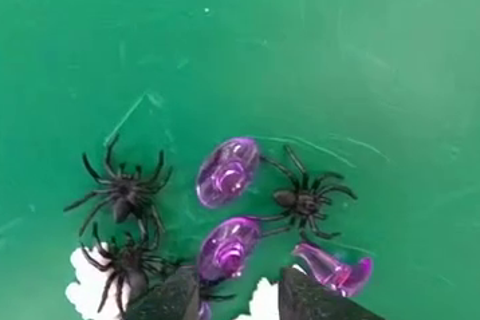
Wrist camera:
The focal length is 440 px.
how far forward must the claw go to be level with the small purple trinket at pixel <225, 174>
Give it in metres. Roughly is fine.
0.03
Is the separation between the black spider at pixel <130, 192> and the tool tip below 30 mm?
No
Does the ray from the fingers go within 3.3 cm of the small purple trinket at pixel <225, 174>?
Yes
